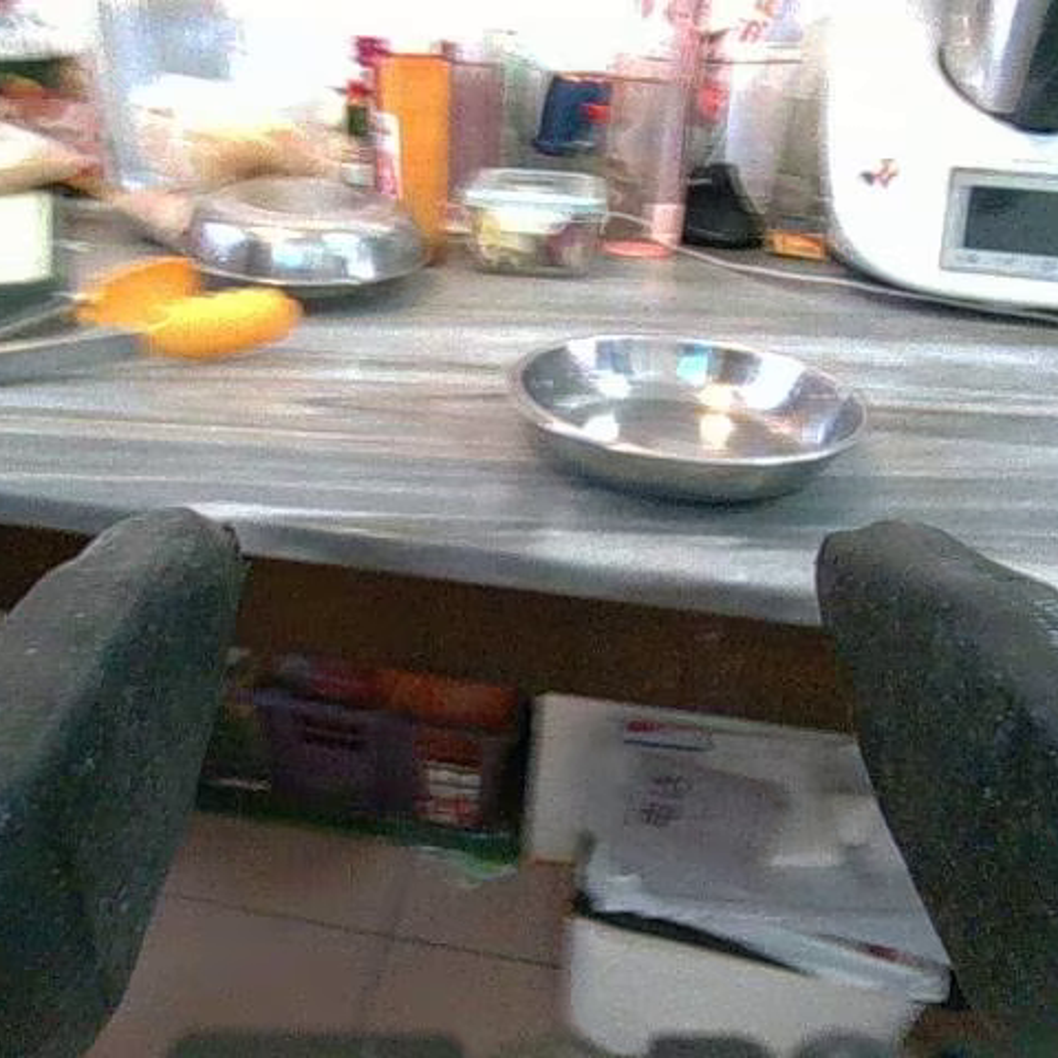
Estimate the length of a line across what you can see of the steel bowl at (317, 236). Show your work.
Actual size: about 15.7 cm
Edges: (186, 236), (419, 236)
Size in the image = 419 - 186 = 233 px
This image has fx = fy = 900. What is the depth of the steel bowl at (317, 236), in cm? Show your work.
Distance from the camera = focal length * actual size / size in the image = 900 * 15.7 / 233 = 60.6 cm
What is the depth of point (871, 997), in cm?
73.5
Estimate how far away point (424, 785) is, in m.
1.042
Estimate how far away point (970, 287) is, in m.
0.637
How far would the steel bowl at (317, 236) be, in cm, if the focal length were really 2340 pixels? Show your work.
Distance from the camera = focal length * actual size / size in the image = 2340 * 15.7 / 233 = 157.7 cm
